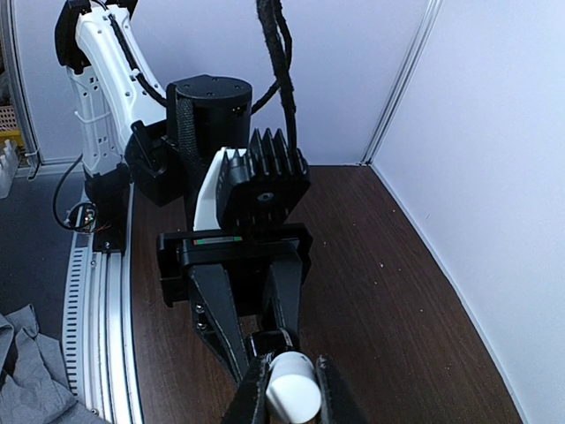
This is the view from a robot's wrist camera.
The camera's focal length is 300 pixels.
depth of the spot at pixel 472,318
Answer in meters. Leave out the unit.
0.606
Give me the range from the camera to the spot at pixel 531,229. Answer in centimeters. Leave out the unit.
48.2
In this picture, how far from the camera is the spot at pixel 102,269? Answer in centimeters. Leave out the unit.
47.6
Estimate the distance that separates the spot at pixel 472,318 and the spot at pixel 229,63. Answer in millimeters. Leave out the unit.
840
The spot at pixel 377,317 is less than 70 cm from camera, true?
Yes
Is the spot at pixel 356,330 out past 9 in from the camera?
Yes
